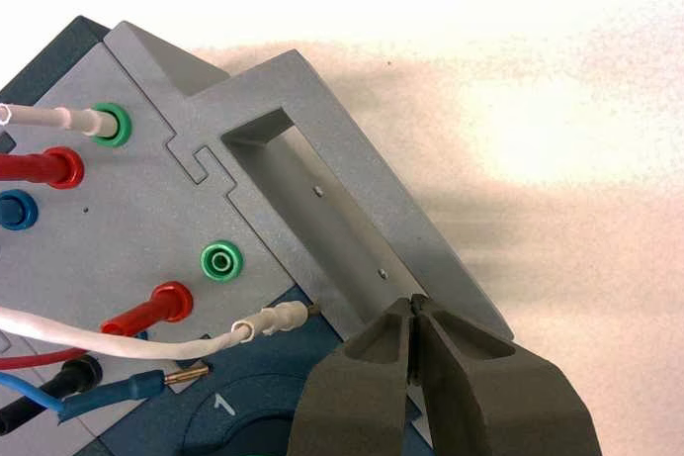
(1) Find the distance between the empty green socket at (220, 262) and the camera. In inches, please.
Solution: 5.5 inches.
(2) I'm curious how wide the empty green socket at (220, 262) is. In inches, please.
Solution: 0.6 inches.
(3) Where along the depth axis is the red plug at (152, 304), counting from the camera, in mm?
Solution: 134 millimetres.
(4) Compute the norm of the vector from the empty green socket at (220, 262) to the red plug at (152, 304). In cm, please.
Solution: 2.4 centimetres.
